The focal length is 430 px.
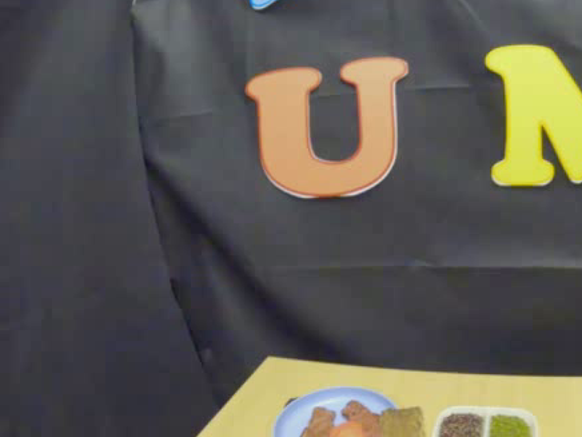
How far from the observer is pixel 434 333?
0.821m

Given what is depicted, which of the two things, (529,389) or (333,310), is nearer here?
(529,389)

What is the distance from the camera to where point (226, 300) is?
98.9 centimetres

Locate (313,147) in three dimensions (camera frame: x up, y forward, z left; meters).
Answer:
(0.163, 0.861, -0.038)

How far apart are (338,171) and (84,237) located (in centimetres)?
55.3

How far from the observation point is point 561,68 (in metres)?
0.636

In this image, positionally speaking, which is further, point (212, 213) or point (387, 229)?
point (212, 213)

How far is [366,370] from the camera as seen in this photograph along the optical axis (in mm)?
789

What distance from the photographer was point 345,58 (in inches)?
31.68

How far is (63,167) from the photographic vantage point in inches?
31.62

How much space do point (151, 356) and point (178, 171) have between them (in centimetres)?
48.1

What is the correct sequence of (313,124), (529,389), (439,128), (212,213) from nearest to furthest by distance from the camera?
(529,389), (439,128), (313,124), (212,213)

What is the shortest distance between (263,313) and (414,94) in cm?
63.4

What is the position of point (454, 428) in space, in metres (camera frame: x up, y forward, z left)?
(-0.358, 0.535, -0.230)

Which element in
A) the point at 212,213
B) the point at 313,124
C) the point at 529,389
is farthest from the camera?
the point at 212,213

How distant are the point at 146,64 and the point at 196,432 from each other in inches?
41.07

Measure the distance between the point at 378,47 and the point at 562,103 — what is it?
37.0 centimetres

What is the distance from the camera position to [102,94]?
869 mm

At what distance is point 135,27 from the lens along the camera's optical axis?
35.93 inches

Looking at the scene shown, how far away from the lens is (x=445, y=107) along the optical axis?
747 millimetres

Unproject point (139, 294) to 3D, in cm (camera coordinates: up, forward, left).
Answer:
(-18.1, 93.9, 35.9)

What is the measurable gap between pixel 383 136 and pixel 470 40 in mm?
276
